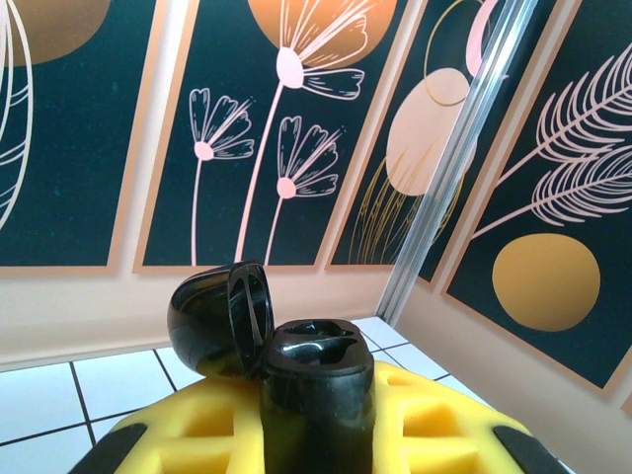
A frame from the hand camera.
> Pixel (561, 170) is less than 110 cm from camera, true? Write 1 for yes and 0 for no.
1
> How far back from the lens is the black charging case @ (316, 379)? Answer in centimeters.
About 6.4 cm.
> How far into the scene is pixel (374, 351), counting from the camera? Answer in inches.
Around 28.7 in.
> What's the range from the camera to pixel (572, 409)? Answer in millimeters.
657 mm from the camera.
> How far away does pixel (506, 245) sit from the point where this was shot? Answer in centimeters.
It's about 75.4 cm away.
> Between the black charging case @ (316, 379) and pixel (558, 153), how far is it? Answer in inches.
The distance is about 30.9 in.
